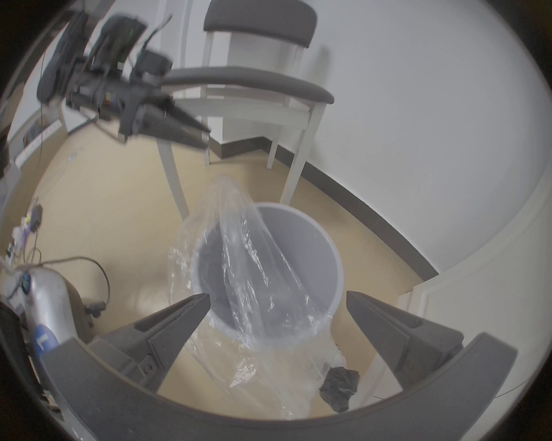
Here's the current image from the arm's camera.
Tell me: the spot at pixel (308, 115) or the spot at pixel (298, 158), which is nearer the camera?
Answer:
The spot at pixel (308, 115).
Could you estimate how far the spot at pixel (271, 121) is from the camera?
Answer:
About 27.1 cm.
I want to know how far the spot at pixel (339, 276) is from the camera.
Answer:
About 21.1 cm.
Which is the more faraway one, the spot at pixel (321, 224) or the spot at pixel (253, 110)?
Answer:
The spot at pixel (321, 224).
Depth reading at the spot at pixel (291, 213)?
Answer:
About 27.9 cm.
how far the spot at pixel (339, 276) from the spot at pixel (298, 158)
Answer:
About 28.1 cm.
